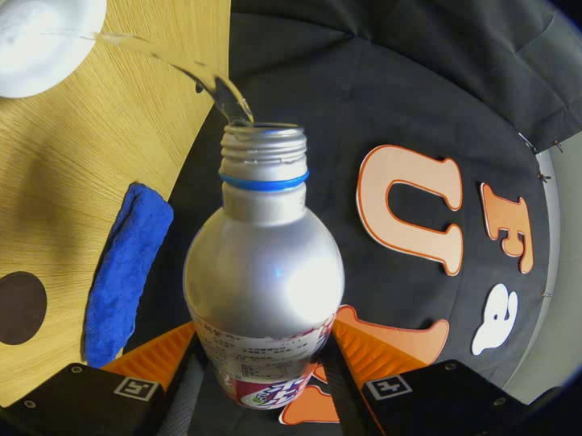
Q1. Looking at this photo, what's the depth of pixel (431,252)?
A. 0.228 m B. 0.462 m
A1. B

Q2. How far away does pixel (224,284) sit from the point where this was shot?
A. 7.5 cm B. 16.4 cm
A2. A

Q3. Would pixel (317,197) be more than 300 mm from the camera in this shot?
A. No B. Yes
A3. B

